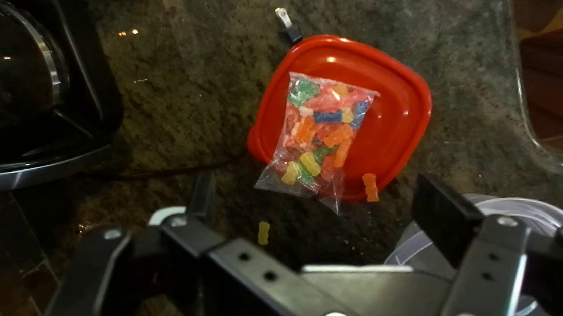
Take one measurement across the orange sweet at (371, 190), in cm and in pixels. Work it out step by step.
Actual size ~ 3.0 cm
Edges: (368, 173), (373, 202)
Size in the image = sqrt((373 - 368)**2 + (202 - 173)**2) = 29 px
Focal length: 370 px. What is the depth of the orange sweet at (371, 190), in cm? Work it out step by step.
Depth = focal length * actual size / size in the image = 370 * 3.0 / 29 = 38.3 cm
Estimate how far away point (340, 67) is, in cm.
35.9
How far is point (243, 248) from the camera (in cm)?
9.5
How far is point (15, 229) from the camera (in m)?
0.550
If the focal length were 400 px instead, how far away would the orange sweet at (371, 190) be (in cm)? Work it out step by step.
Depth = focal length * actual size / size in the image = 400 * 3.0 / 29 = 41.4 cm
